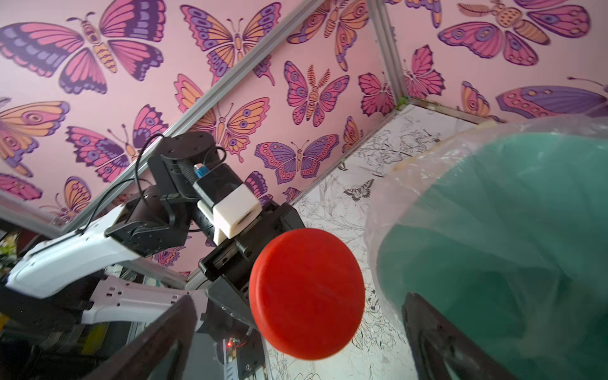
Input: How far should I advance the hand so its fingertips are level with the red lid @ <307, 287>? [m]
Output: The red lid @ <307, 287>: 0.014m.
